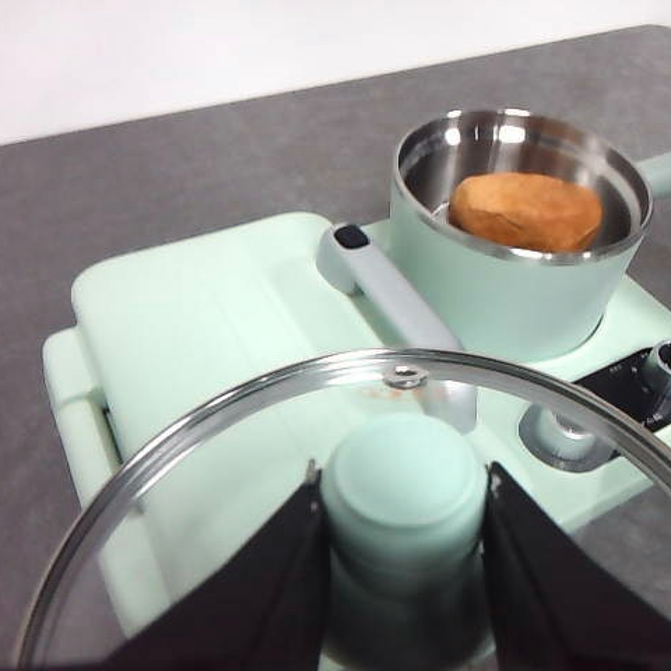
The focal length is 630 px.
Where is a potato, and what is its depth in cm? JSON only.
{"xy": [527, 210], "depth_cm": 37.3}
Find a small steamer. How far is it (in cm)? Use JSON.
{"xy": [522, 280], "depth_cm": 34.3}
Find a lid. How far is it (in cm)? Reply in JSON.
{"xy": [396, 519], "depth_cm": 10.2}
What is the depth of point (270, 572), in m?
0.08
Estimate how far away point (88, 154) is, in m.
0.60
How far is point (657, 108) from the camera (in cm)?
77.1
